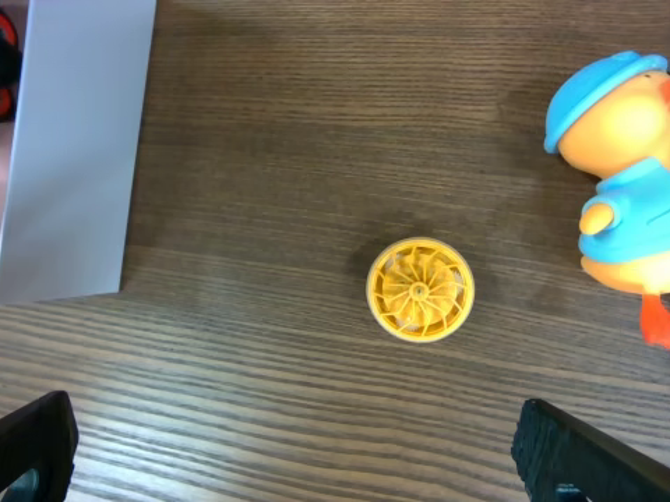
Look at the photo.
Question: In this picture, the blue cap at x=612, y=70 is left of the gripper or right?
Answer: right

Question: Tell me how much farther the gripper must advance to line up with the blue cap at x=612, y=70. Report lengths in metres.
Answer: approximately 0.131 metres

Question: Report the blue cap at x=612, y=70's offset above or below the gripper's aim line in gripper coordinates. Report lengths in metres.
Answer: 0.062 metres up

